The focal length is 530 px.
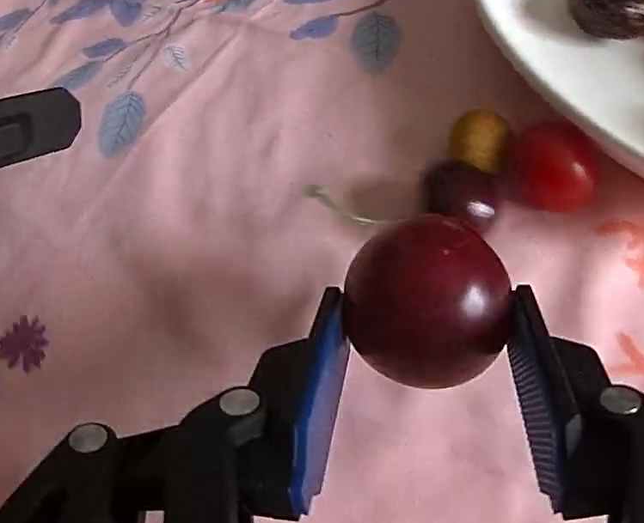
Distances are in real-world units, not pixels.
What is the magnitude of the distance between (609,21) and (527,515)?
195 mm

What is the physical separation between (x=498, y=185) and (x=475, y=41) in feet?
0.313

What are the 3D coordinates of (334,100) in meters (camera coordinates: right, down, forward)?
(0.005, -0.068, 0.219)

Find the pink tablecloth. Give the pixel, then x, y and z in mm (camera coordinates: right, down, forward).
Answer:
[234,261], at (-32, 1, 190)

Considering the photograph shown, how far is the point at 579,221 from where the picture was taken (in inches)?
6.61

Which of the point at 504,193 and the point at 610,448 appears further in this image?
the point at 504,193

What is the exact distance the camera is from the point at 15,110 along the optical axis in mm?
127

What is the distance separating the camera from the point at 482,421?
0.485 ft

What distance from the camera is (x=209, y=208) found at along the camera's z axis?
0.203 metres

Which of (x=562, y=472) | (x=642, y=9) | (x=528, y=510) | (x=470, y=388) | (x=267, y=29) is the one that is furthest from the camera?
(x=267, y=29)

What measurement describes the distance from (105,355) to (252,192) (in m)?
0.084

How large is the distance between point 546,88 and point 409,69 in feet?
0.255

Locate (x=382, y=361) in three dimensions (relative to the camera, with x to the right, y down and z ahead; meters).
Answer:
(0.013, 0.023, 0.118)

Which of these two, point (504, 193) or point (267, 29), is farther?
point (267, 29)

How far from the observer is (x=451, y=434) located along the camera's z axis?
148mm

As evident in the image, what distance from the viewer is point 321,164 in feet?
0.668

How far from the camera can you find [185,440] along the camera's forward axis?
0.073 m

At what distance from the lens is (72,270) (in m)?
0.200
